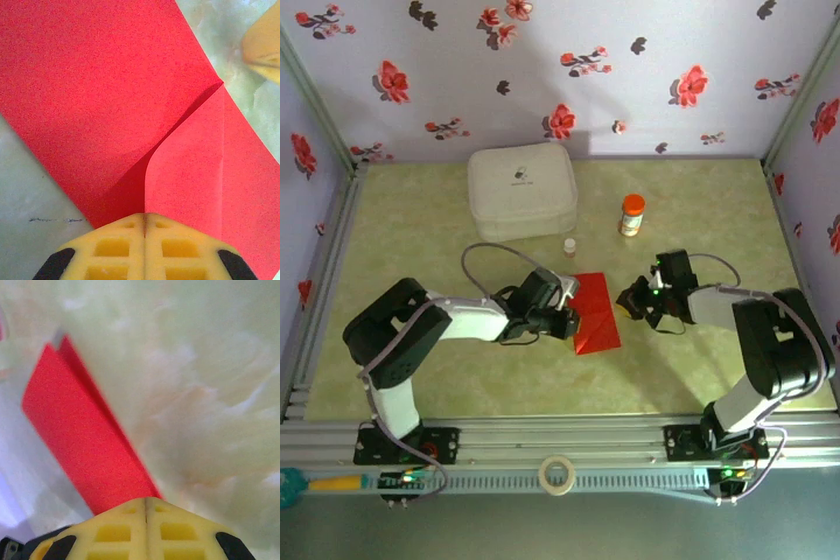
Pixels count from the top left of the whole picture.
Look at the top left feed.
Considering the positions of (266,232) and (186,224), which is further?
(266,232)

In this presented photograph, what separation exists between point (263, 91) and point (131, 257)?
0.135m

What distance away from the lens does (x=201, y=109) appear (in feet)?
0.381

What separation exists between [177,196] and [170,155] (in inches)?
0.73

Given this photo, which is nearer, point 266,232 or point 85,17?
point 85,17

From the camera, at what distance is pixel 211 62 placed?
12.6 cm

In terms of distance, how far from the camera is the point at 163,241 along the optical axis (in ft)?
0.229

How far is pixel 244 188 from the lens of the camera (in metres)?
0.125

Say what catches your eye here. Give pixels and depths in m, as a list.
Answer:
- paper (101, 99): 0.093 m

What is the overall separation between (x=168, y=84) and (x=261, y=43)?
0.048 m

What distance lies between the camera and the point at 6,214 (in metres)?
0.074

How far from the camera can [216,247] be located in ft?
0.211

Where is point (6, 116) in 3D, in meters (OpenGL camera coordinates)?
(-0.045, 0.008, -0.077)

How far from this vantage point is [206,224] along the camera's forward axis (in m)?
0.109

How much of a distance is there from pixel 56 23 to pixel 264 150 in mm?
129

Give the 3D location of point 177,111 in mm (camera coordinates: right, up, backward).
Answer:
(18, 14, -110)

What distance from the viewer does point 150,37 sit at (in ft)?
0.354

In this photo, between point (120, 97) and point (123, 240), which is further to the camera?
point (120, 97)
